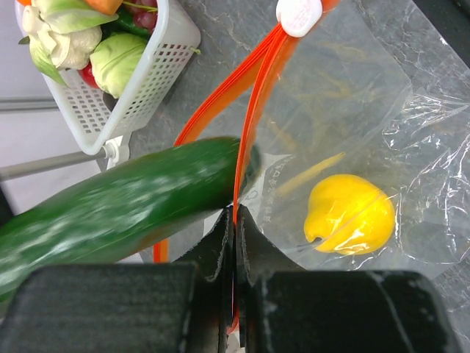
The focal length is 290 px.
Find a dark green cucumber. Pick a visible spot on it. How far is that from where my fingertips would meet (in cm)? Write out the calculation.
Where the fingertips would meet: at (235, 213), depth ≈ 14.9 cm
Dark green cucumber: at (105, 218), depth ≈ 11.4 cm
Ahead = object depth - fingertip depth = 11.4 - 14.9 = -3.5 cm
Right of the fingertips ≈ -5.1 cm
Down from the fingertips ≈ -0.2 cm
Total distance = √(ahead² + right² + down²) = √((-3.5)² + (-5.1)² + (-0.2)²) = 6.2 cm
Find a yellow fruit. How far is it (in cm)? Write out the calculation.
Location: (351, 213)
Opposite edges: (309, 210), (393, 220)
Apparent size = √((393 - 309)² + (220 - 210)²) = 85 px
Actual size ≈ 7.5 cm
Depth = focal length · actual size / apparent size = 290 · 7.5 / 85 = 25.6 cm
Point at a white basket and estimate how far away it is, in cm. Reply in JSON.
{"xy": [175, 38], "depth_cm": 33.8}
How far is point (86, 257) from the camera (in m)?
0.11
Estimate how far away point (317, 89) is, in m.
0.31
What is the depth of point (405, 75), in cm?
25.1
